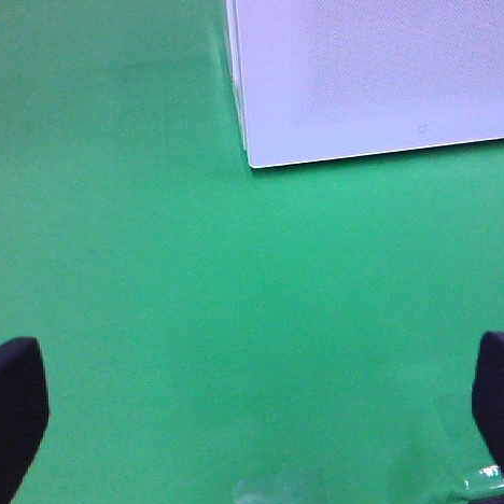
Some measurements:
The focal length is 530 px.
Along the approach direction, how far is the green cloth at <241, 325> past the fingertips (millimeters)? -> Approximately 265 millimeters
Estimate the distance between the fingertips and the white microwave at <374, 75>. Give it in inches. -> Approximately 15.7 inches
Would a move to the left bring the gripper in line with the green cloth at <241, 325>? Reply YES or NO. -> YES
